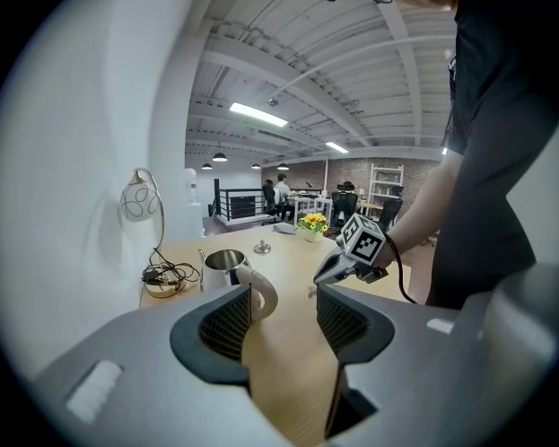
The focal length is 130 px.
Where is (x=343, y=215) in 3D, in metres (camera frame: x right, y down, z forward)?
(1.272, -0.152, 2.553)

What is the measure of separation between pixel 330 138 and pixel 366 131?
129.8 centimetres

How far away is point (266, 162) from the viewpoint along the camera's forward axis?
530.8cm

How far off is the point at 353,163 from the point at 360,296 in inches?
217.13

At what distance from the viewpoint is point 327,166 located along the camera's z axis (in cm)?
499.8

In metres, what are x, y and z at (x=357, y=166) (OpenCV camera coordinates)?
(2.815, -2.060, 4.275)

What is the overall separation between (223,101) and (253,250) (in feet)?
10.92

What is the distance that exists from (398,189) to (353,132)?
226.1cm

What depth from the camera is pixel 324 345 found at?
25.0 centimetres

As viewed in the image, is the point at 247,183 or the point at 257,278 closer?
the point at 257,278

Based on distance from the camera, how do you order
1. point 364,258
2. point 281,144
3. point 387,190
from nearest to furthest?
point 364,258 → point 387,190 → point 281,144

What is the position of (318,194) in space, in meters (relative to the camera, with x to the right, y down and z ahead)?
(1.249, -0.926, 4.140)

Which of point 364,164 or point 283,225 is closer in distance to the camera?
point 283,225

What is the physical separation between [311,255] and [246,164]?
17.823ft

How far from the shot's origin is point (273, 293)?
0.832 ft

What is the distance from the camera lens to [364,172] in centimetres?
415.3

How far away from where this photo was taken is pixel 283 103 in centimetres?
244.7

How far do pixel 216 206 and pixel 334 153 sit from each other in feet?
15.52

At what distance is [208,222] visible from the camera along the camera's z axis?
12.931ft

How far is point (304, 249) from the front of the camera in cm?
73.0

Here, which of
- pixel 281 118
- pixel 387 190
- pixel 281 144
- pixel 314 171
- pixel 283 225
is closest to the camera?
pixel 283 225

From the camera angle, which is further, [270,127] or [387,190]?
[387,190]

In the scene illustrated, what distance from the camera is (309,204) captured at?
3.88 m
